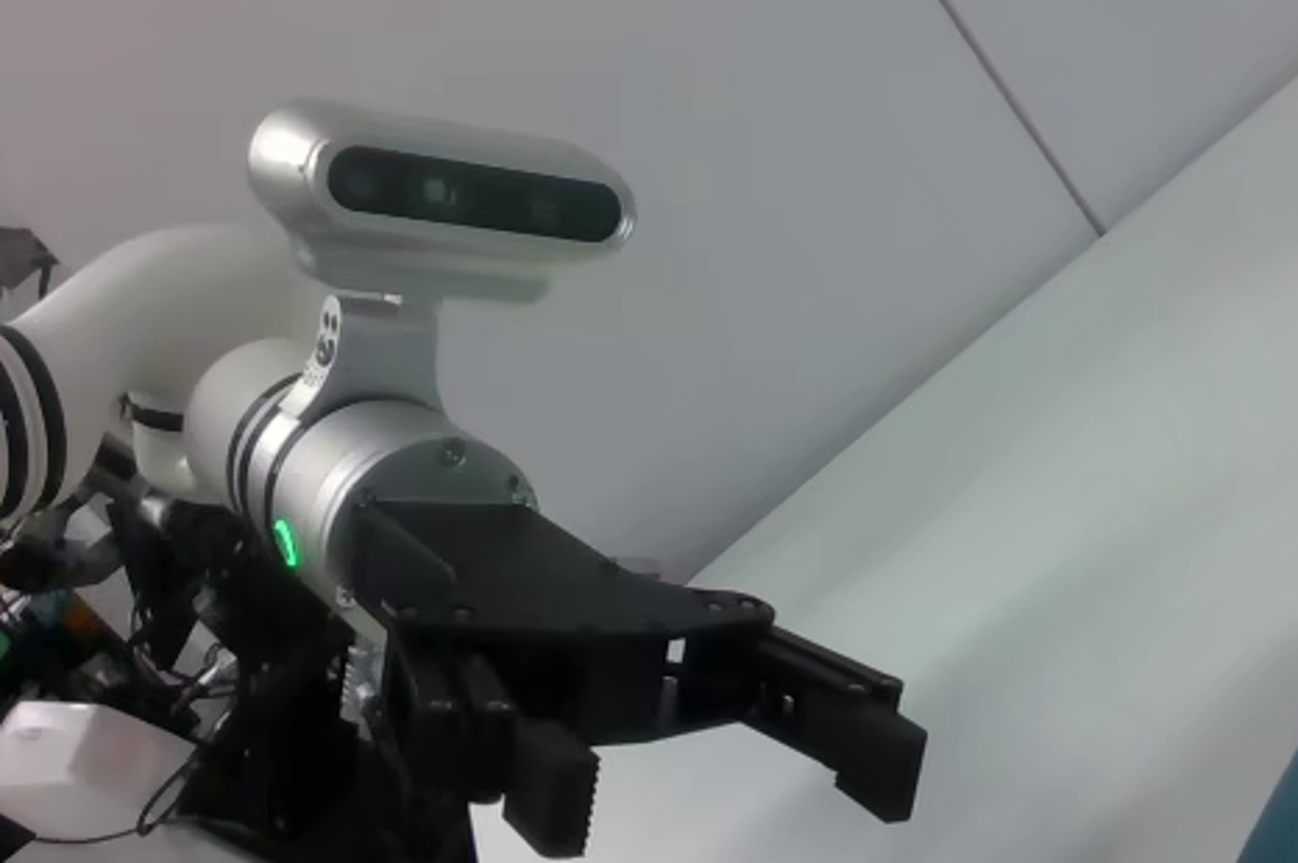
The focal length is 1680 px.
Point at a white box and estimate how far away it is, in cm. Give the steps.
Position in the image: (79, 761)
Edge pixels: (39, 833), (112, 711)
Size in pixels = √((112 − 39)² + (833 − 711)²) = 142 px
Real size ≈ 14.2 cm
Depth = focal length × real size / size in pixels = 1680 × 14.2 / 142 = 168.0 cm
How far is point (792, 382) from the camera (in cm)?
84.1
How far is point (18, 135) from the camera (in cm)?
73.4
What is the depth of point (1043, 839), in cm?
44.8
